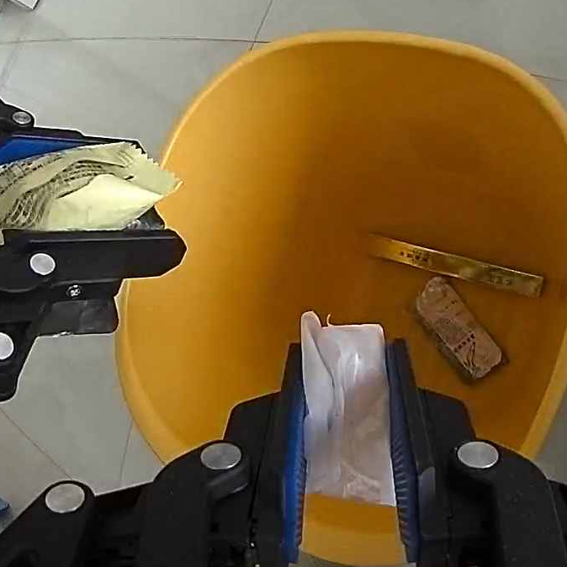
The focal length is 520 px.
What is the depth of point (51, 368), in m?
0.770
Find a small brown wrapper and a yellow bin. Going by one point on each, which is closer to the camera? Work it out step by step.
Small brown wrapper: pixel (464, 342), depth ≈ 38.9 cm
Yellow bin: pixel (329, 141), depth ≈ 32.1 cm
Depths: 32.1 < 38.9
Answer: yellow bin
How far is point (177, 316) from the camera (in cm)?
27.4
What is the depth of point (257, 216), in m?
0.327
